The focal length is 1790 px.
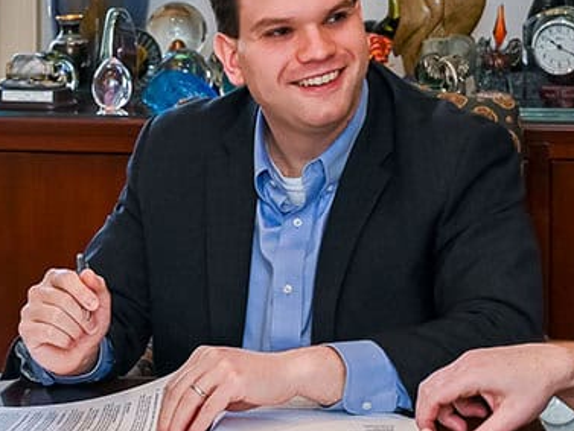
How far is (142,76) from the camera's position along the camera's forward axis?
3.73 meters

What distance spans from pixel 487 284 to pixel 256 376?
0.49 meters

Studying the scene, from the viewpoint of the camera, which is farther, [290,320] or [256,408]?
[290,320]

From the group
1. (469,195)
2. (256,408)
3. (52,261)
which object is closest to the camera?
(256,408)

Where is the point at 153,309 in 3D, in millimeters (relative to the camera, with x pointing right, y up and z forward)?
(-189, -133, 2526)

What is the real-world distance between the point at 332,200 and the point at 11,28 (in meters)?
1.90

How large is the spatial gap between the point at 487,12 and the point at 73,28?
0.95 m

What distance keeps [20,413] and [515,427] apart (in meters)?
0.56

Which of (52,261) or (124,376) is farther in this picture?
(52,261)

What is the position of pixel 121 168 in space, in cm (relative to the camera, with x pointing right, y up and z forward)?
(-33, 9, 352)

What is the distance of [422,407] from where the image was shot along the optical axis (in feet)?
6.27

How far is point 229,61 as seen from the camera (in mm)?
2621

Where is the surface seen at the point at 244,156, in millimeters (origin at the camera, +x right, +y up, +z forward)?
(-61, 85, 2562)

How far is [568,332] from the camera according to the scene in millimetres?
3562

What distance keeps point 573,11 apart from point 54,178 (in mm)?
1086

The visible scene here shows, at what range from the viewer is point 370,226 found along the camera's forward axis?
97.2 inches

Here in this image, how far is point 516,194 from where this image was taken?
2494 mm

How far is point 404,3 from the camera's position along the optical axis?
3.84m

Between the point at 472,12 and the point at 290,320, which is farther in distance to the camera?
the point at 472,12

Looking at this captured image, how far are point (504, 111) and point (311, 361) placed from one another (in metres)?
1.30

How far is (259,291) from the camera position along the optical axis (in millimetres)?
2536

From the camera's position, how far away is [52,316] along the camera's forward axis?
2.17 metres

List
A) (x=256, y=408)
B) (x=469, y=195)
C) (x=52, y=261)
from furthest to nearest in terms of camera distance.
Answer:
(x=52, y=261), (x=469, y=195), (x=256, y=408)
